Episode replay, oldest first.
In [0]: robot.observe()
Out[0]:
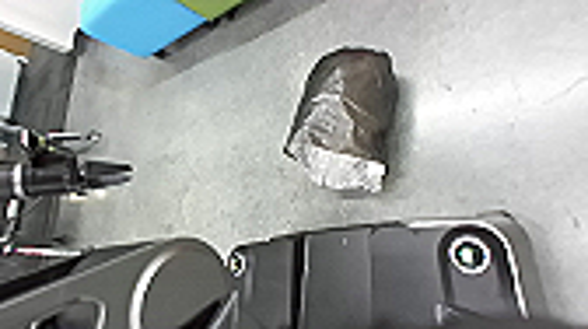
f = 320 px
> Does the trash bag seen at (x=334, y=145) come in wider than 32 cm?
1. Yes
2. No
2
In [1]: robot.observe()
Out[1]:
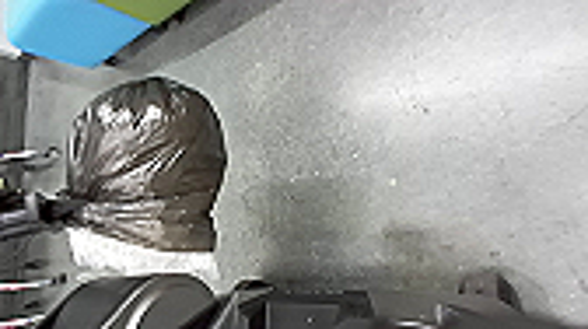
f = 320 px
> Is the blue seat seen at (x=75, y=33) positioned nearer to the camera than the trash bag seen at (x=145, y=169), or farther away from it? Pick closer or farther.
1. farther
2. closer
1
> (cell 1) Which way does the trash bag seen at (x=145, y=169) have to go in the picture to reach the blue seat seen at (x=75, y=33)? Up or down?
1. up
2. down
1
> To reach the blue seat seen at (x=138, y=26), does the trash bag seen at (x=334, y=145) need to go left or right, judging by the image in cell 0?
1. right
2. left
2
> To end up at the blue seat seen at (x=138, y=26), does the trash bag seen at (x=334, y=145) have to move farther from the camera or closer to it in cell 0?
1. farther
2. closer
1
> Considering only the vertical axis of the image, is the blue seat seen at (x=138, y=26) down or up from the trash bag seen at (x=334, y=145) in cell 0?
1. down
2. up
2
